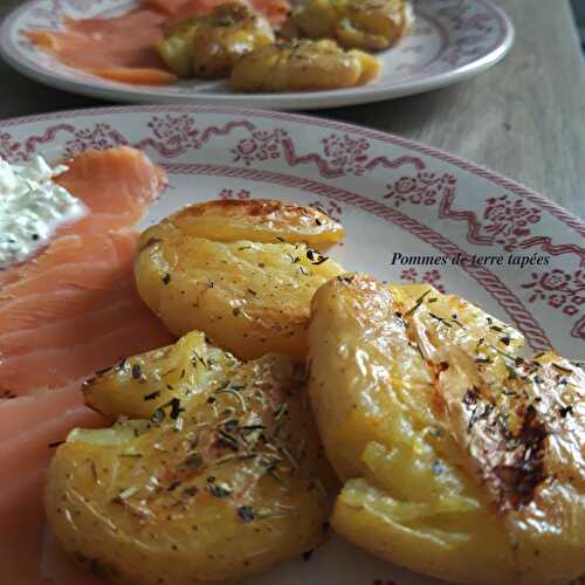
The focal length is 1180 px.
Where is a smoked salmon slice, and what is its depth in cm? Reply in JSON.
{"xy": [110, 46], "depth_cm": 57.7}
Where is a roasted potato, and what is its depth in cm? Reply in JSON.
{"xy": [238, 273], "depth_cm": 37.8}
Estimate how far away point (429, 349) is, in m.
0.337
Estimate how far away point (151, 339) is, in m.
0.385
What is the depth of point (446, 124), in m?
0.533
